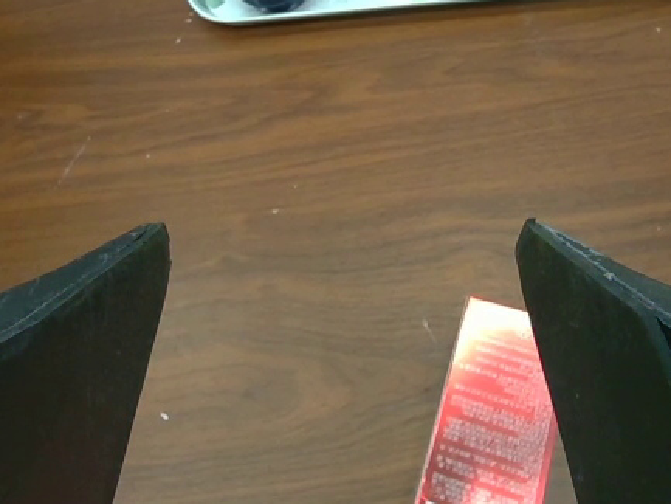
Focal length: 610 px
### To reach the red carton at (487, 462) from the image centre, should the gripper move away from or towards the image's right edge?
Towards

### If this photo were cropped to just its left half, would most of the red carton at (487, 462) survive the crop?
No

